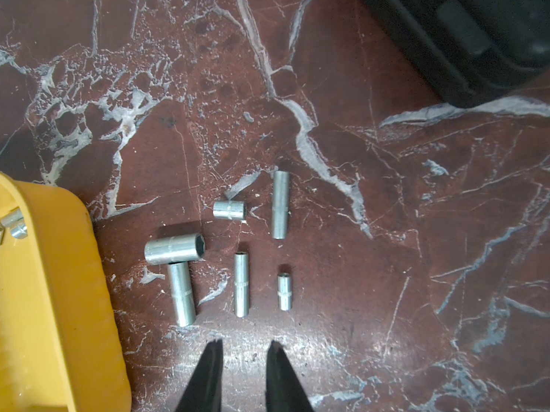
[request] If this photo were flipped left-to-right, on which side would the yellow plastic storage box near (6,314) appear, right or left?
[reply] right
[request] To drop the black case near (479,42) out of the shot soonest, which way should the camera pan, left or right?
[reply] left
